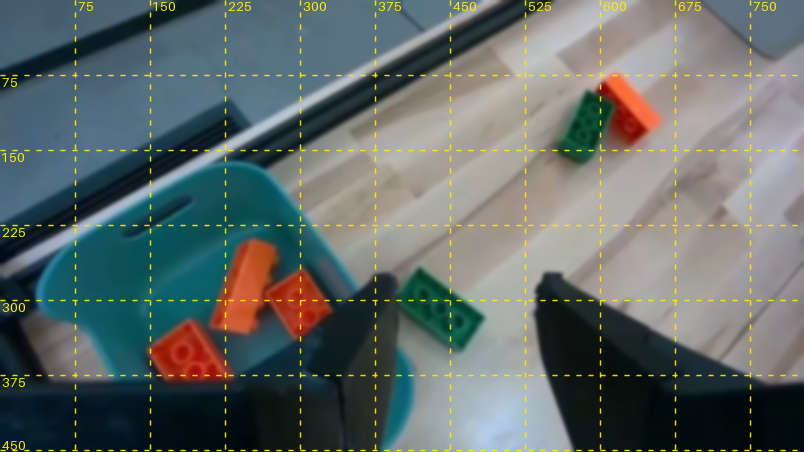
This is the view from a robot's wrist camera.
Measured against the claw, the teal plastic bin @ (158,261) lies left.
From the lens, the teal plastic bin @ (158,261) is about 30.6 cm away.
